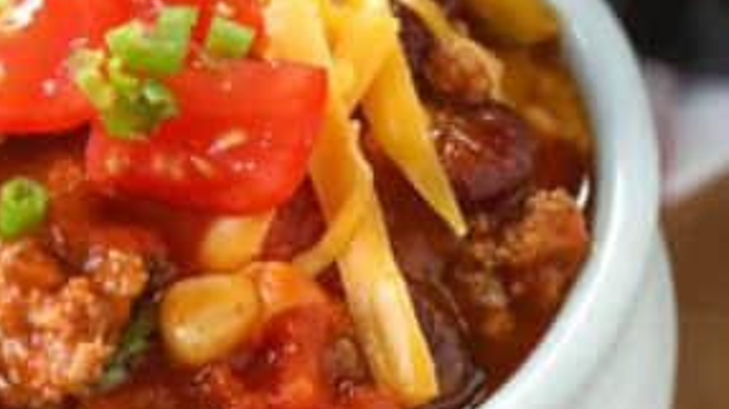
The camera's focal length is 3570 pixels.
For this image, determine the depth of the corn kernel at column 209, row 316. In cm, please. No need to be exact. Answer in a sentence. The range from the camera to the corn kernel at column 209, row 316 is 32 cm.
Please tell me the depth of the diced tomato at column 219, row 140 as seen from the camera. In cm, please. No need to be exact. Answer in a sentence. Measured from the camera, the diced tomato at column 219, row 140 is 33 cm away.
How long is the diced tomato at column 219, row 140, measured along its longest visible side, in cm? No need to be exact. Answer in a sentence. Judging from the image, the diced tomato at column 219, row 140 is about 2 cm long.
